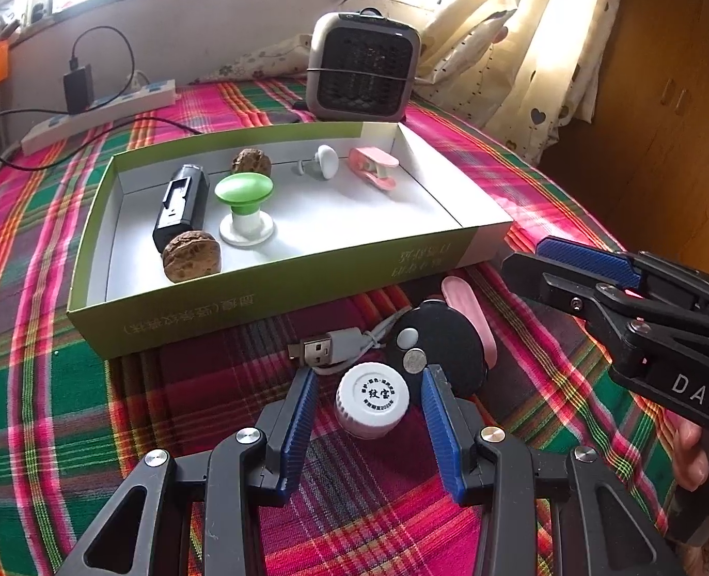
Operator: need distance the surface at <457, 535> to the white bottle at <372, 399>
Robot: Around 0.068 m.
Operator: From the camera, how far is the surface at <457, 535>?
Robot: It's roughly 0.091 m from the lens.
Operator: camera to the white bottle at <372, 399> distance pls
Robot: Maybe 0.109 m.
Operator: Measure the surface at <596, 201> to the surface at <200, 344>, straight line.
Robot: The distance is about 1.086 m.
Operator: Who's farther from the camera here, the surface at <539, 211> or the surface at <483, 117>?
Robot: Farther: the surface at <483, 117>
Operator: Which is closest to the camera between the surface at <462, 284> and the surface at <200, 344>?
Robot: The surface at <200, 344>, I think.
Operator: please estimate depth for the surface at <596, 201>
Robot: About 0.764 m.
